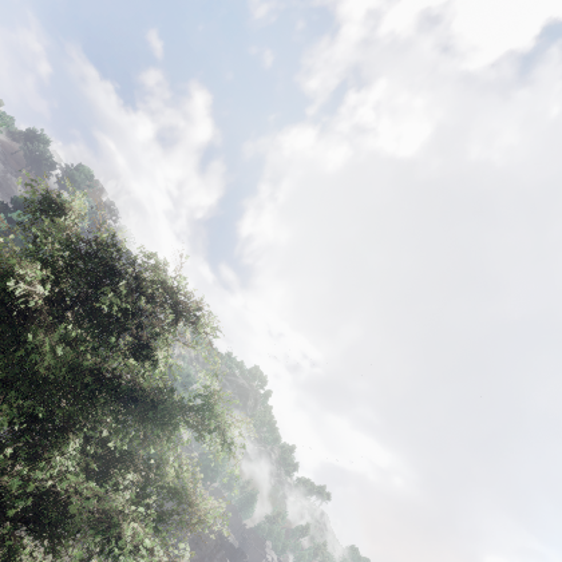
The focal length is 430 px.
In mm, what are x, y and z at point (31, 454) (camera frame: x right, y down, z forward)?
(-3690, 2581, 6508)

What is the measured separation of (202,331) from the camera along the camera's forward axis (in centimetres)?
728

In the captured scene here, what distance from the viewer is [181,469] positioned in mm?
8382

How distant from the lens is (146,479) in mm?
7790

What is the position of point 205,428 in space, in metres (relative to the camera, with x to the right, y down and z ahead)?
(-1.08, 2.13, 6.15)

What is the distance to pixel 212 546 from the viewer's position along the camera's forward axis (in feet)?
132

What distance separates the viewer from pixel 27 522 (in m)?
5.76

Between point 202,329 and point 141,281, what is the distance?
121cm

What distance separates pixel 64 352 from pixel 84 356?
339 millimetres

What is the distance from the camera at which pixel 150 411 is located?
19.7 ft

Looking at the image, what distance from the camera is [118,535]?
17.8ft

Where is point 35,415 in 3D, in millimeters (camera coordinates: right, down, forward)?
(-3449, 1907, 6188)

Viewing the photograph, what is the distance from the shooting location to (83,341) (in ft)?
19.9

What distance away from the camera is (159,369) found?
6.96m
